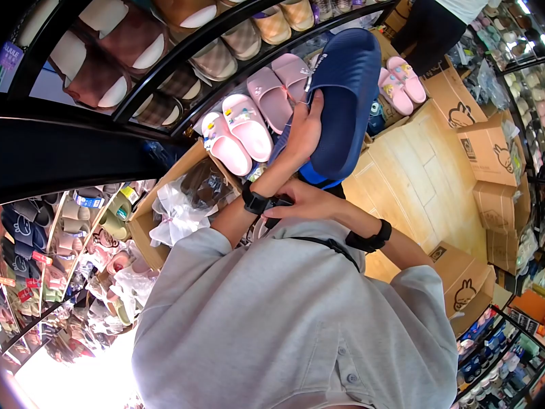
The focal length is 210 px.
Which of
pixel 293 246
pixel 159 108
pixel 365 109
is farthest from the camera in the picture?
pixel 159 108

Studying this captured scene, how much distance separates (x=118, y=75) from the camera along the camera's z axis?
262 millimetres

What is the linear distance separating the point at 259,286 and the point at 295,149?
225 mm

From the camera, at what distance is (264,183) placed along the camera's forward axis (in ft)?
1.229

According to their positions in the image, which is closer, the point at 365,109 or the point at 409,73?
the point at 365,109

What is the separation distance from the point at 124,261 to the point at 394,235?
1.339 m

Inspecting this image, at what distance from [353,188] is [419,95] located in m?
0.922

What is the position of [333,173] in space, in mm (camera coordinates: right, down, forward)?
(102, -53, 340)

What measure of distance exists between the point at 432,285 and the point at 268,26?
76.2 cm

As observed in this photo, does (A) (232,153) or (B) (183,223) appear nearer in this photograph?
(A) (232,153)

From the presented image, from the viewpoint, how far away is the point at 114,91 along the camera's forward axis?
0.912 ft

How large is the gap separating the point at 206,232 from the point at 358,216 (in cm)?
29.1

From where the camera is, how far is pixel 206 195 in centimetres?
78.4

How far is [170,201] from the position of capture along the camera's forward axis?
78.7cm

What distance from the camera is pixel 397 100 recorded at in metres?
0.698

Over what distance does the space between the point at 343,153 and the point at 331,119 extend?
0.216ft

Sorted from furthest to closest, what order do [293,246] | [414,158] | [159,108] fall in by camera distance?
[414,158] > [159,108] > [293,246]

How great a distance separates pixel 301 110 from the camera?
335mm

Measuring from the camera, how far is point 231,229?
1.288ft

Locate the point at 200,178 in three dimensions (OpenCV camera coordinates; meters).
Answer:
(-0.293, -0.104, 0.812)

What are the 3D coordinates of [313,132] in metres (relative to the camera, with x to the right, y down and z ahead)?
(0.068, -0.120, 0.330)

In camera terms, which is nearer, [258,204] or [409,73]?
[258,204]

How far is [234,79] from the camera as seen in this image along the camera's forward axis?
0.570 metres
